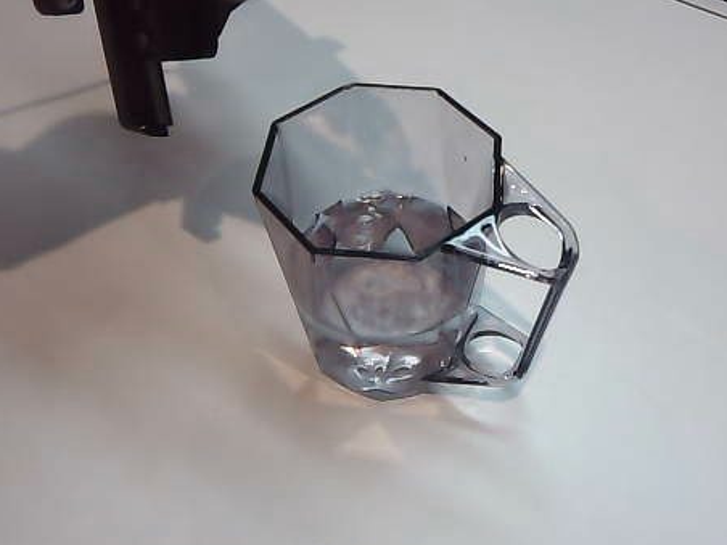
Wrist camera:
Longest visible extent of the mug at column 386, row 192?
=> 4.9 inches
